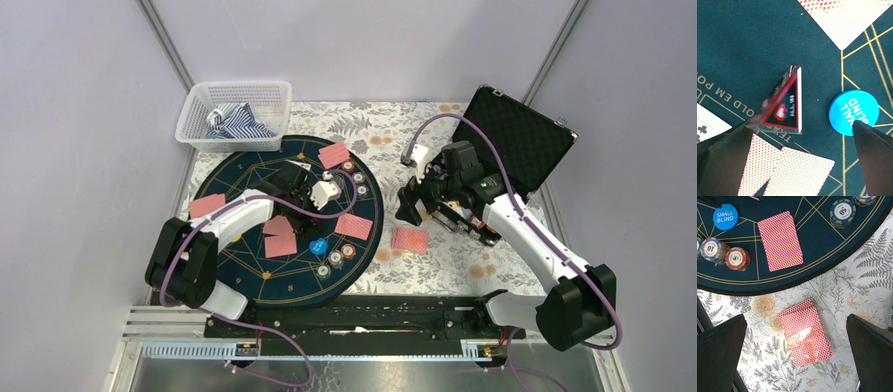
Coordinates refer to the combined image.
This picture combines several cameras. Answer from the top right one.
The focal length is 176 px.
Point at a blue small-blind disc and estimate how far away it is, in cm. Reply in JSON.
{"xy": [853, 112], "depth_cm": 17.4}
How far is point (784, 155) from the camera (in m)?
0.195
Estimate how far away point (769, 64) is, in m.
0.160
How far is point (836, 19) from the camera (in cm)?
14.8
